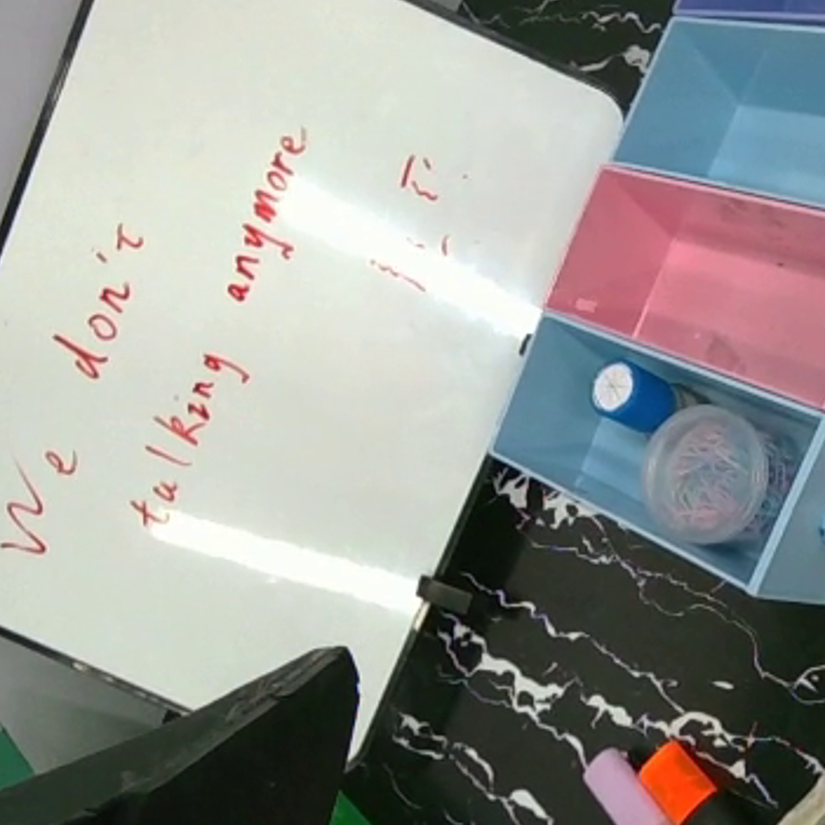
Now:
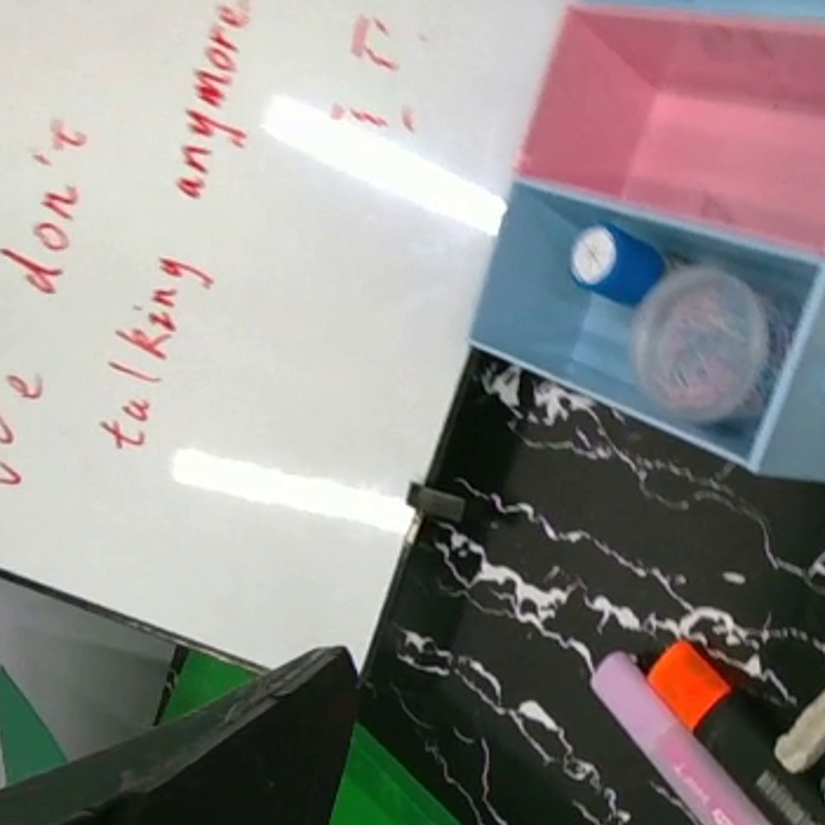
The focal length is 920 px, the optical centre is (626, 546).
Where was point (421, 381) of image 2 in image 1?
[438, 482]
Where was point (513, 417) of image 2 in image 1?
[521, 518]
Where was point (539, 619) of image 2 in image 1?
[535, 711]
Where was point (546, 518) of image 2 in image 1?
[547, 616]
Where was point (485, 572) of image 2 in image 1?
[485, 663]
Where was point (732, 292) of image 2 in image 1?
[736, 429]
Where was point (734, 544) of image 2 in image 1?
[725, 653]
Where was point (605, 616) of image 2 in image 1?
[599, 713]
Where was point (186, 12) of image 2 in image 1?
[252, 137]
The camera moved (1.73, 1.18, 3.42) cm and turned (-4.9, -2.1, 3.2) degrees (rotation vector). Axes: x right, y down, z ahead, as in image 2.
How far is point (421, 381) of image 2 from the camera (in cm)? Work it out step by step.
Match in image 1: (438, 482)
Lens distortion: small
Without the rotation = (438, 482) rotated by (4.9, 2.1, -3.2) degrees = (466, 413)
Shift in x = 466 - 421 = 45 px
Pixels from centre = 466 - 626 = -160 px
Depth = (focal length * move right - pixels from centre * move ahead) / shift = (920 * 1.73 - (-160) * 3.42) / 45 = (1591.6 - (-547.2)) / 45 = 2138.8 / 45 = 47.5 cm
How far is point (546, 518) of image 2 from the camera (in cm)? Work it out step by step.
Match in image 1: (547, 616)
Lens distortion: small
Without the rotation = (547, 616) rotated by (4.9, 2.1, -3.2) degrees = (583, 540)
Shift in x = 583 - 546 = 37 px
Pixels from centre = 583 - 626 = -43 px
Depth = (focal length * move right - pixels from centre * move ahead) / shift = (920 * 1.73 - (-43) * 3.42) / 37 = (1591.6 - (-147.06)) / 37 = 1738.66 / 37 = 47.0 cm
